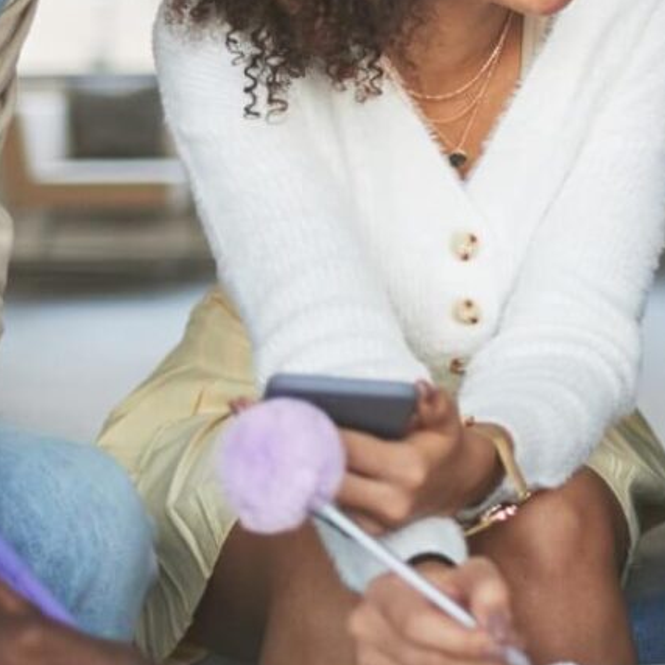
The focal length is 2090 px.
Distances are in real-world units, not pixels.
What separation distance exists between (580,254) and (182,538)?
0.46 meters

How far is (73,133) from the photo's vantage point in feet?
30.2

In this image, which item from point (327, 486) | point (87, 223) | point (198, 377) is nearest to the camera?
point (327, 486)

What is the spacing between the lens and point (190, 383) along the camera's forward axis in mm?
2137

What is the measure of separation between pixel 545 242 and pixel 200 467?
1.27 ft

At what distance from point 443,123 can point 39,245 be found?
7.40 meters

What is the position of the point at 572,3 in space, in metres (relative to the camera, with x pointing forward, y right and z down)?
(2.05, 0.24, -0.33)

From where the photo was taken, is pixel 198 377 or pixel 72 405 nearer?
pixel 198 377

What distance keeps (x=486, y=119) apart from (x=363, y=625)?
899 mm

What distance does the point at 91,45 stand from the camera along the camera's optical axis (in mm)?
10685

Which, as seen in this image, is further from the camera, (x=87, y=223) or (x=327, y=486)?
(x=87, y=223)

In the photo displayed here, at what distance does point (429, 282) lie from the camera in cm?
201

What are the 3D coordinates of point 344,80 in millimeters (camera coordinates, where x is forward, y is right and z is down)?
(2018, 12, -245)

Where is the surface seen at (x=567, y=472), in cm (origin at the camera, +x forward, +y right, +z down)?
(179, 20, 12)

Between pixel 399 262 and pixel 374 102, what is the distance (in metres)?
0.16

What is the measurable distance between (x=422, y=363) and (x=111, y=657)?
0.92m

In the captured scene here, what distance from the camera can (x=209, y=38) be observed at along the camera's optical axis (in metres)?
2.02

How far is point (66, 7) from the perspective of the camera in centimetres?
1067

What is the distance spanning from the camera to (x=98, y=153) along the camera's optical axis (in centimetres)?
919

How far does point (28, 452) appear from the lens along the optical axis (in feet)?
5.46

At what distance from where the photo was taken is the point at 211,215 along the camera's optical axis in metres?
1.96

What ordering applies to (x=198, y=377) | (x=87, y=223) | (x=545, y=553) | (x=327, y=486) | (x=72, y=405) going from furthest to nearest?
1. (x=87, y=223)
2. (x=72, y=405)
3. (x=198, y=377)
4. (x=545, y=553)
5. (x=327, y=486)
